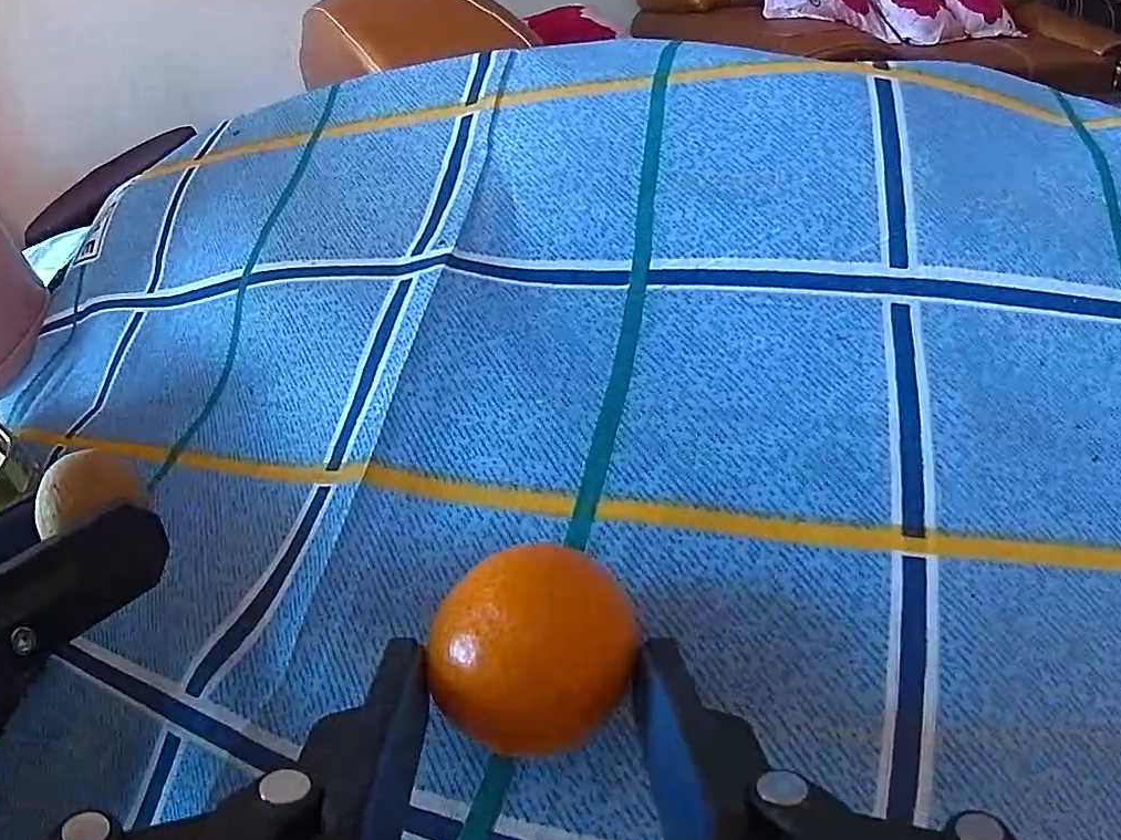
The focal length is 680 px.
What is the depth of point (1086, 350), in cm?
13.8
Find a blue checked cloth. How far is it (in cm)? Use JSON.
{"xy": [1000, 481], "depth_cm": 13.3}
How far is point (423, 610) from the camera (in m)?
0.153
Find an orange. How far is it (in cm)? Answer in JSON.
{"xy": [532, 641], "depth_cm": 10.6}
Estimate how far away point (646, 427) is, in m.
0.169
